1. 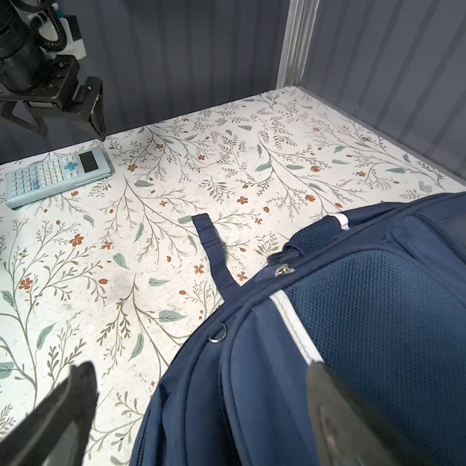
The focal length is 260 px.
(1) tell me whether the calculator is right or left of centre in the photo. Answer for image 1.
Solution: left
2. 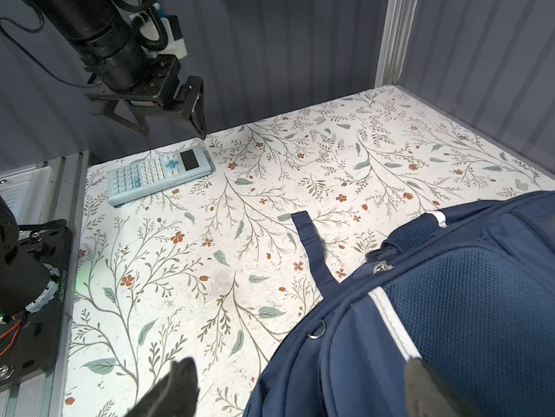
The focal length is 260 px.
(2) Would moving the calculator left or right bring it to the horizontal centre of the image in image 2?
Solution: right
